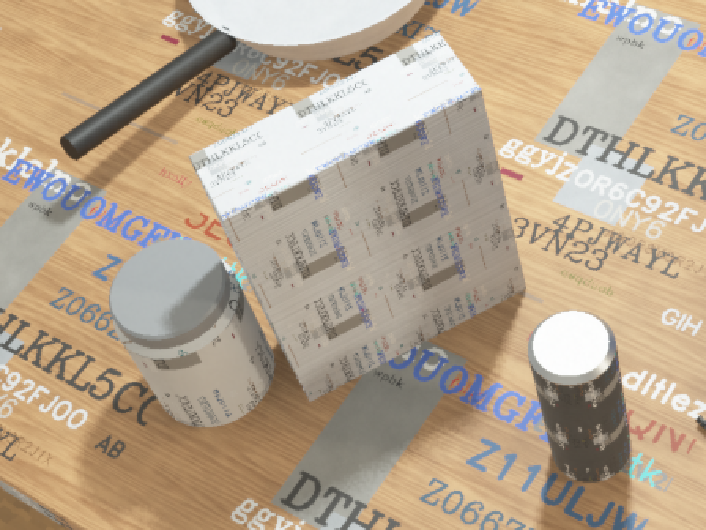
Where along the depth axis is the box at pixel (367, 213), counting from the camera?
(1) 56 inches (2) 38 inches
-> 2
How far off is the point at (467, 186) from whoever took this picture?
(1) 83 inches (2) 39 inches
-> 2
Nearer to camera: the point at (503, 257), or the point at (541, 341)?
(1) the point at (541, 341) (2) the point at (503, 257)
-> 1
